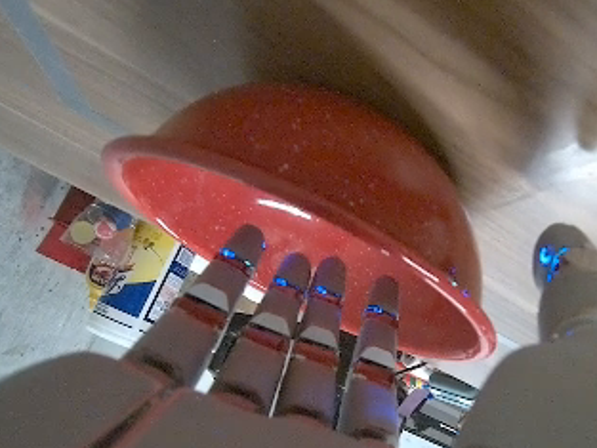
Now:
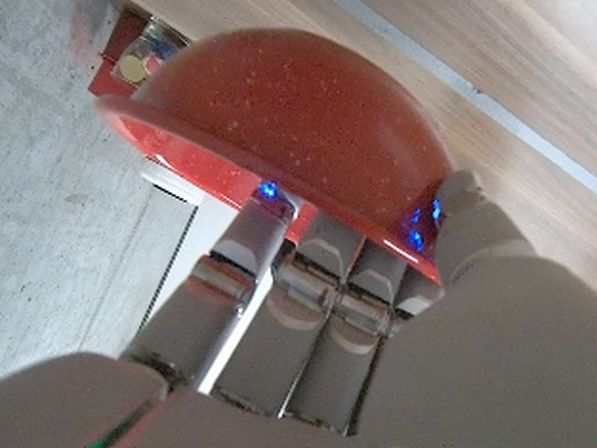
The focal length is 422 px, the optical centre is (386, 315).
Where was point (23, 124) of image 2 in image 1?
out of view
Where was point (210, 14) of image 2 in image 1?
hidden
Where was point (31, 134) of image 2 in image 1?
out of view
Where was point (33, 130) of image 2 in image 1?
out of view
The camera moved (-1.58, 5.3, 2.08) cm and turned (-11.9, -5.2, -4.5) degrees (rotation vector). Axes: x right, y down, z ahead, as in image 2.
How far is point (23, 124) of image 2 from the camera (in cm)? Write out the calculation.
Match in image 1: out of view, so can't triangulate
Depth ≈ 63.3 cm
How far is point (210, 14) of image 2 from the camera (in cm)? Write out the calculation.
Match in image 1: hidden, so can't triangulate
Depth ≈ 37.6 cm
